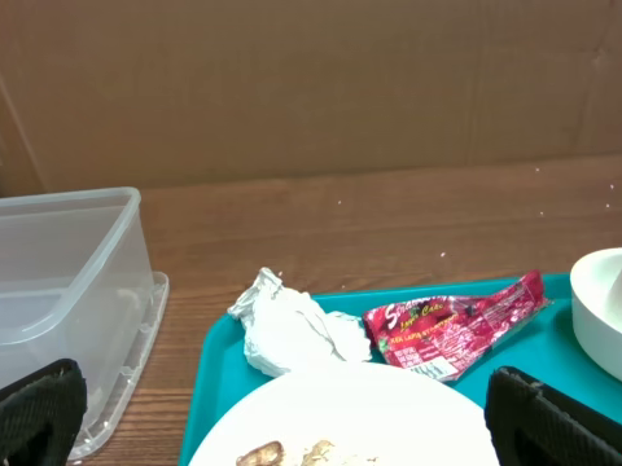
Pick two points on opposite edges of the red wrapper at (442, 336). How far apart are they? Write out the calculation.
Actual size ≈ 11.1 cm
Opposite edges: (381, 351), (531, 316)
Size in pixels = √((531 - 381)² + (351 - 316)²) = 154 px
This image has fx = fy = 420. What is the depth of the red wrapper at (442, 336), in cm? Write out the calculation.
Distance = focal length · actual size / size in pixels = 420 · 11.1 / 154 = 30.3 cm
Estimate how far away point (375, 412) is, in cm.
25.4
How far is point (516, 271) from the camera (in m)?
0.38
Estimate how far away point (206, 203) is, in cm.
57.3
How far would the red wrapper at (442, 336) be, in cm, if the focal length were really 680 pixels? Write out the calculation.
Distance = focal length · actual size / size in pixels = 680 · 11.1 / 154 = 49.0 cm
